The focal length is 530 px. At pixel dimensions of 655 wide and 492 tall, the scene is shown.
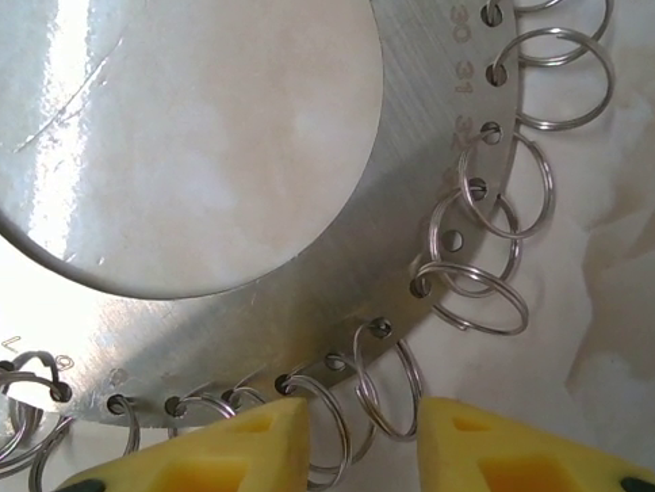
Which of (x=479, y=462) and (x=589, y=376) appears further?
(x=589, y=376)

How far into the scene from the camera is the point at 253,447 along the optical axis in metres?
0.07

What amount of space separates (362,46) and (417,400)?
0.07 metres

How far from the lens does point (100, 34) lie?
4.11 inches

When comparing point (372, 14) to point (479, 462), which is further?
point (372, 14)

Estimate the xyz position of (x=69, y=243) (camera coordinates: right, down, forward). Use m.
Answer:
(-0.052, -0.001, 0.110)

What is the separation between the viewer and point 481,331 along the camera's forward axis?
0.11m

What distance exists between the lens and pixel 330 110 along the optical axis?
107 mm

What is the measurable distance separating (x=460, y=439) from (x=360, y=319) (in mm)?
42

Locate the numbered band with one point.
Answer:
(422, 163)

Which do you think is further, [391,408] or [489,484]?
[391,408]

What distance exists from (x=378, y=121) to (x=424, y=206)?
0.02m

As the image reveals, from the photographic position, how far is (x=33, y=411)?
115 millimetres

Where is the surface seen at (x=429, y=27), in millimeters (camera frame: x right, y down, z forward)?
(21, -44, 105)

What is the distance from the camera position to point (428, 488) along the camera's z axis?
0.08 metres

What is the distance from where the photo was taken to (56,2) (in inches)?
4.07

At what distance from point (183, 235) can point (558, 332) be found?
0.08 m

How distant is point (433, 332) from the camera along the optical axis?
11.4 cm
